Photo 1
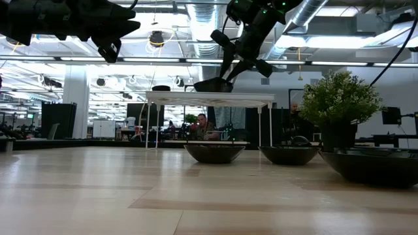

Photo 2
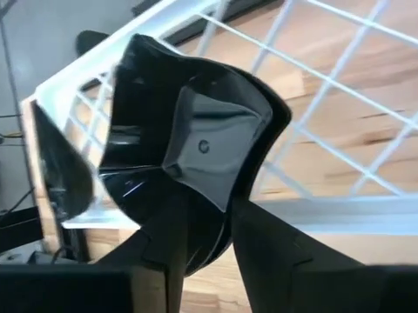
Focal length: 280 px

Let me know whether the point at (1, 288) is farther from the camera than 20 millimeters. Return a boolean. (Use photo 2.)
true
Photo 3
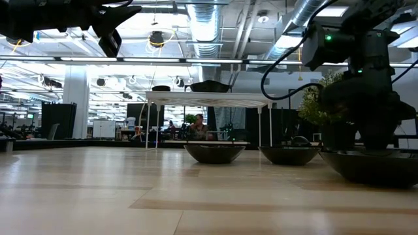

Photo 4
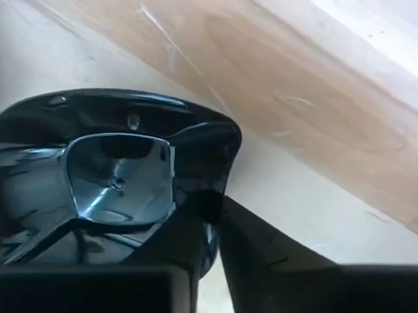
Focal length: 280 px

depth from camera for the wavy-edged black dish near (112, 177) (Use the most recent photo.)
about 94 millimeters
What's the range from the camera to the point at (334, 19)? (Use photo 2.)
about 264 millimeters
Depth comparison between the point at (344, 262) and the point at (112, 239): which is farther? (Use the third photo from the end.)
the point at (112, 239)
